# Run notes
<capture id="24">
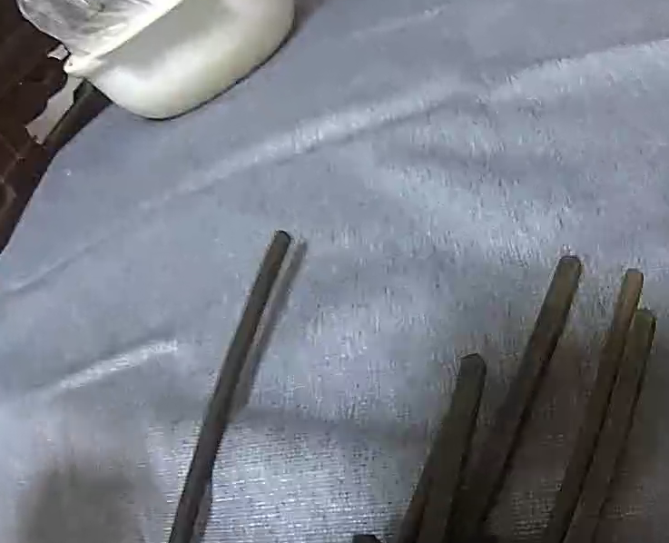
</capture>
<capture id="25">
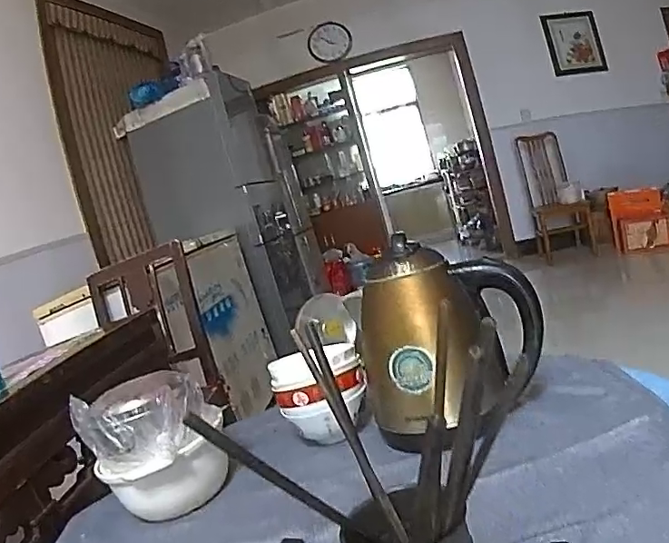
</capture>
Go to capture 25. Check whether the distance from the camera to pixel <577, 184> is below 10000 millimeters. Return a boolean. True
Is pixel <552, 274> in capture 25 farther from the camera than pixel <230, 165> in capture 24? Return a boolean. True
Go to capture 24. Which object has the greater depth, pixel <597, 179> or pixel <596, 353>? Pixel <597, 179>
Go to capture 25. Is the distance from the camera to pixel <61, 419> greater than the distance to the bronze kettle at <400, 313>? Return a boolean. True
